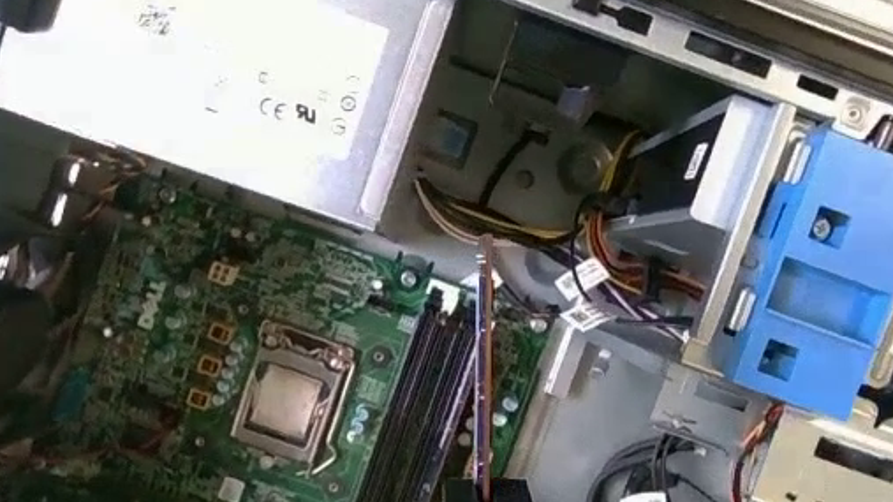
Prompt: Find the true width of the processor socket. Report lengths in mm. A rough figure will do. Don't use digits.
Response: Fifty millimetres.

